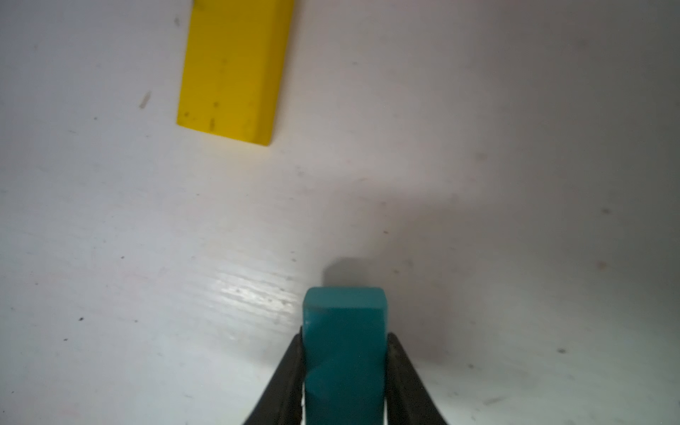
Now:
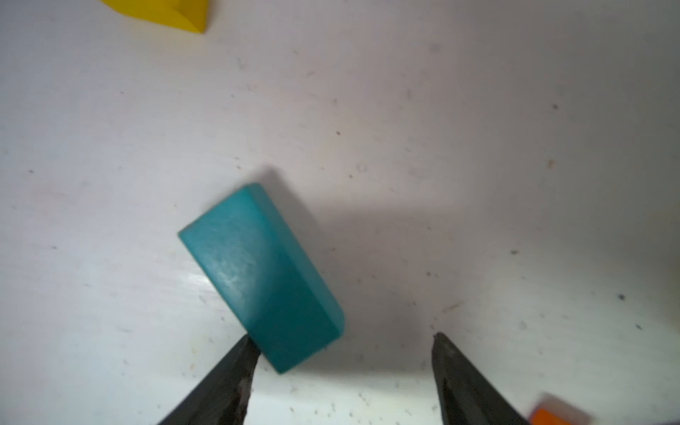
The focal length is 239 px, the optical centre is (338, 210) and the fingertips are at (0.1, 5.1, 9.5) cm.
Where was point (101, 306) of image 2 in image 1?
[170, 373]
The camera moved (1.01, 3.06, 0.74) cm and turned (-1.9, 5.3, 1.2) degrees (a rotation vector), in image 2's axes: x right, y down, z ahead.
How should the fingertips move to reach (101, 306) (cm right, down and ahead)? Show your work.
In image 1: (170, 373)
Lens distortion: small
With the camera's turn undone = (170, 373) rotated by (1.9, -5.3, -1.2) degrees = (143, 377)
Disparity in y = 377 - 306 = 71 px
Pixels from centre = 377 - 210 = 167 px
Depth = (focal length * move down - pixels from centre * move ahead) / disparity = (239 * 3.06 - 167 * 0.74) / 71 = (731.34 - 123.58) / 71 = 607.76 / 71 = 8.6 cm
Right of the camera: about -8.5 cm
Down from the camera: about 3.2 cm
Offset = (right, down, depth) - fingertips = (-8.5, 3.2, 8.6) - (0.1, 5.1, 9.5) = (-8.6, -1.9, -0.9) cm
If I closed now, would that point be between the fingertips? no
